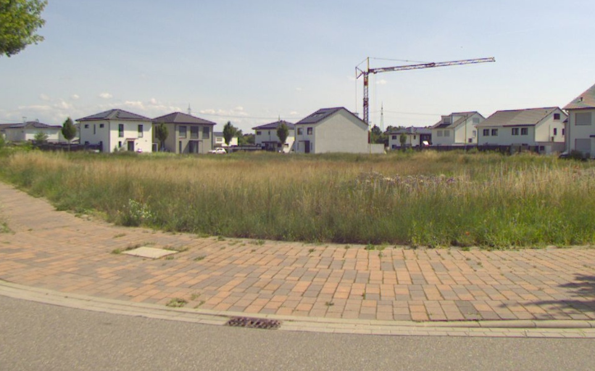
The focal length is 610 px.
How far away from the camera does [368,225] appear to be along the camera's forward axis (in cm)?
967

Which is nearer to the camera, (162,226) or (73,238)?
(73,238)

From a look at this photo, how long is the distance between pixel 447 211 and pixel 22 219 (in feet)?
27.5

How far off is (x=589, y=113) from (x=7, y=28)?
69.8m

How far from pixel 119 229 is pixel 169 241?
1661 mm

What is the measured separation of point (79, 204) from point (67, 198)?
66.3 inches

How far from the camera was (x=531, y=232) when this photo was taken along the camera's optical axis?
958 cm

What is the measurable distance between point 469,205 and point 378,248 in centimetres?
215

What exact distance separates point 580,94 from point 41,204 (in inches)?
2756

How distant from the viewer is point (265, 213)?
421 inches

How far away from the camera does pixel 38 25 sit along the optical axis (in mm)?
11962

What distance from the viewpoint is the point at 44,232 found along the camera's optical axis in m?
10.6

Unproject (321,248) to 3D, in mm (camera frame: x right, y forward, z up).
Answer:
(338, 8971, -878)

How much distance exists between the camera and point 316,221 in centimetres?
991

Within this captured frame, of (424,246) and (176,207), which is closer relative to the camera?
(424,246)

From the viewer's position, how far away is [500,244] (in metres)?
9.20

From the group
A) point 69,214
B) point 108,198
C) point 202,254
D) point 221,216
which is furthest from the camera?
point 108,198

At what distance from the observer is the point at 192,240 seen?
967cm

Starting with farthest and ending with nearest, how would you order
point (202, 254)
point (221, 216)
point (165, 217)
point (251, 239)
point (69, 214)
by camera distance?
point (69, 214) > point (165, 217) > point (221, 216) > point (251, 239) > point (202, 254)

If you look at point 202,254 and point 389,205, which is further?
point 389,205

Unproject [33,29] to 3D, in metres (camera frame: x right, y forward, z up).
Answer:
(-5.52, 12.49, 3.13)

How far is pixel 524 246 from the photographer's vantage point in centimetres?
916

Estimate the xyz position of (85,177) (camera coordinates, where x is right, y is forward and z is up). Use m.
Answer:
(-5.77, 16.49, 0.20)
